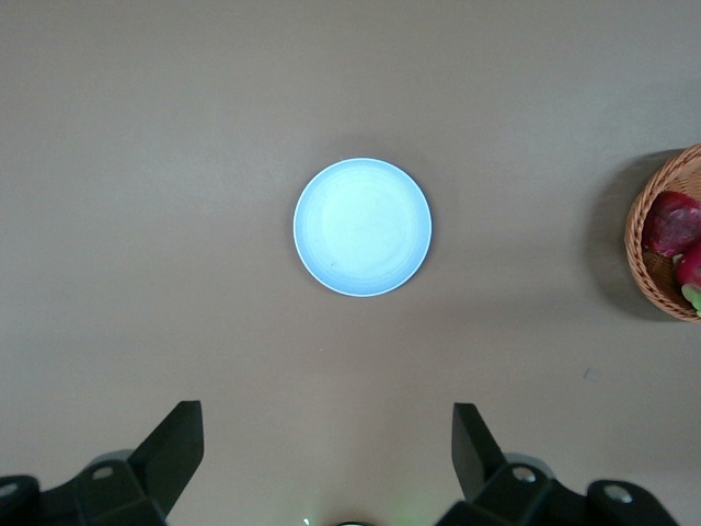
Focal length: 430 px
how far away is the point at 299,241 from the camera in this shot
Round it. Answer: ~24 inches
how far away is the point at 12,362 from the camera in this shot
Round it. Answer: ~27 inches
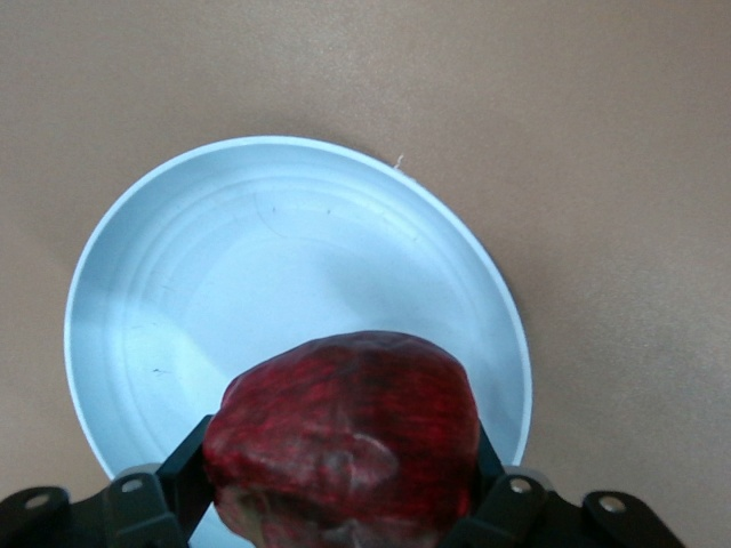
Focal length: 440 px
how far away is the point at 328,267 from the camera in this shot
Round it. Answer: ~7 inches
how far away is the point at 88,258 from the camera in this shot
Round it. Answer: ~7 inches
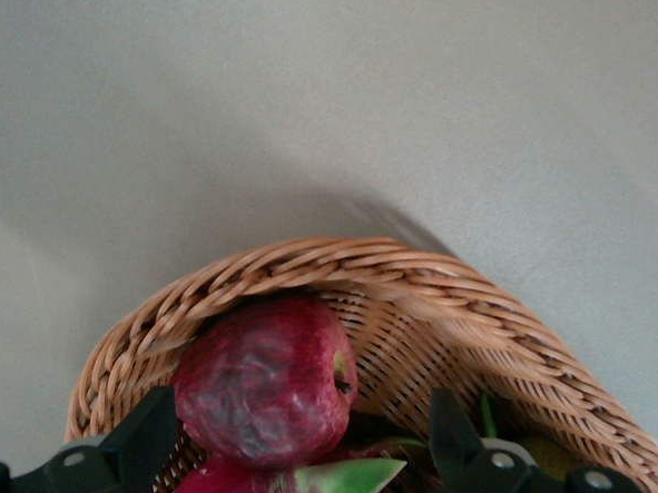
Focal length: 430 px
how far away is the point at 500,22 from the camera in this shot
Round it. Answer: ~8 inches
how far away is the point at 415,460 from the camera in this shot
Round it. Answer: ~10 inches
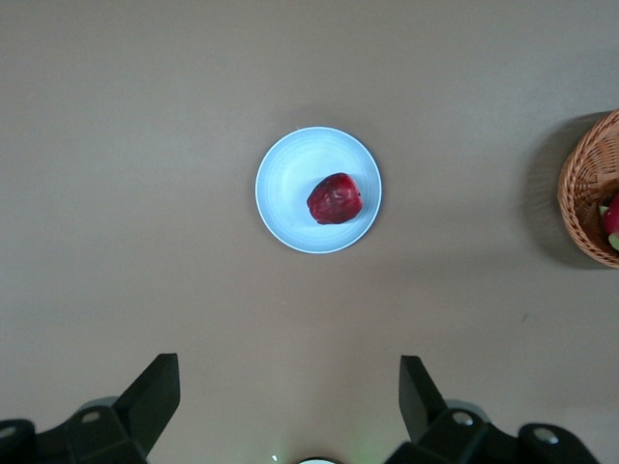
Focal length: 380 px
how far away is the point at 380,203 from the camera in this shot
Round it. Answer: ~24 inches
how far away is the point at 28,399 from the camera in this shot
Round it. Answer: ~28 inches
